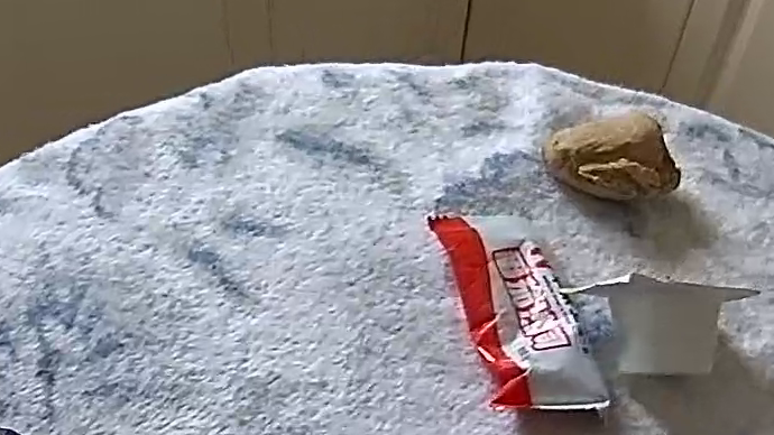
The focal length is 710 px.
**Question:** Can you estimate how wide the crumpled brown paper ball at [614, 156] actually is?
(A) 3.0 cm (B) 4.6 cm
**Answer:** (A)

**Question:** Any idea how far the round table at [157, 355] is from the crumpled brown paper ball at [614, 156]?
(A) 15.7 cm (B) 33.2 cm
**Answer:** (A)

